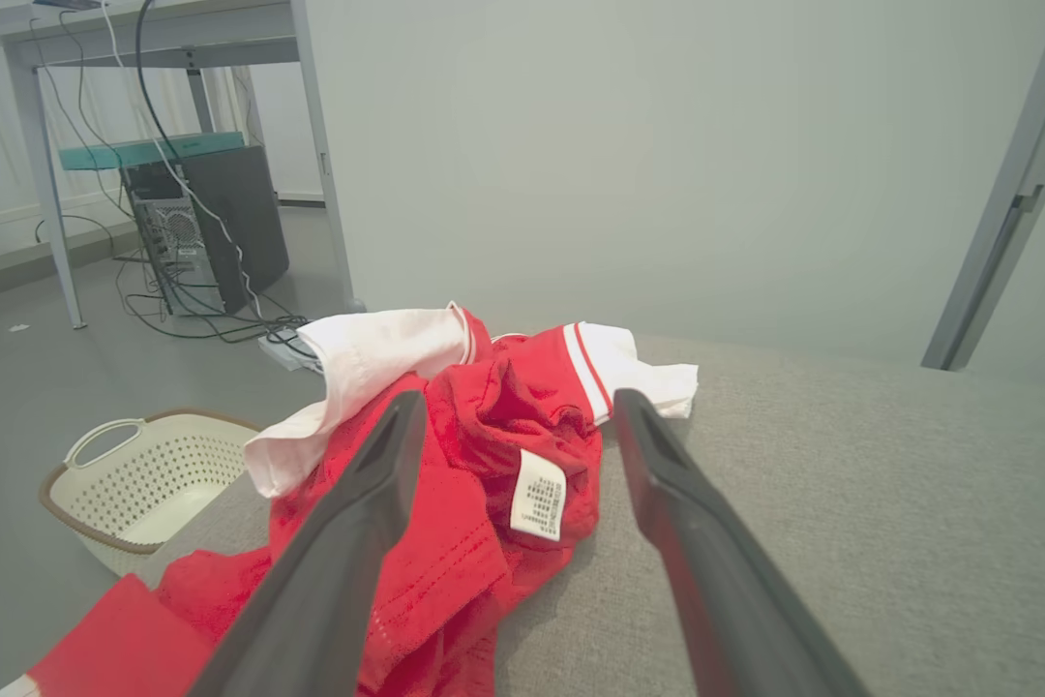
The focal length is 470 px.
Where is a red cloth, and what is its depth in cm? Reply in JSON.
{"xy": [466, 567], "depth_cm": 14.8}
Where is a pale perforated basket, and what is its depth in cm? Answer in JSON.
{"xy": [127, 497], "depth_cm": 71.5}
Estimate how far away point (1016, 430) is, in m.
0.34
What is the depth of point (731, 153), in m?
0.62
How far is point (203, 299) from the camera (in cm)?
127.3
